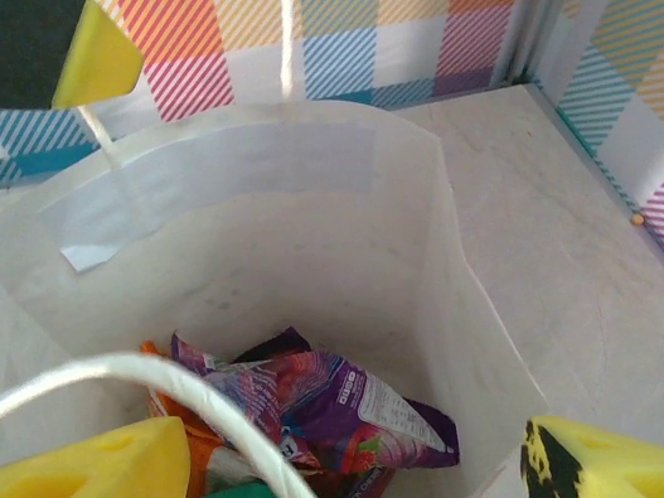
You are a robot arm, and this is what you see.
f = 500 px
**Between pixel <281, 262> and pixel <71, 231>, how far is it?
A. 0.118 m B. 0.249 m C. 0.171 m**
A

**Between pixel <129, 49> and pixel <282, 362>, how far is it?
A. 0.154 m B. 0.047 m C. 0.280 m D. 0.085 m**
A

**Between pixel <231, 493> and pixel <200, 225>, how far is it?
A. 0.071 m B. 0.145 m**
B

**Between pixel <231, 493> and pixel <129, 49>, which is nearer the lens?
A. pixel <129, 49> B. pixel <231, 493>**
A

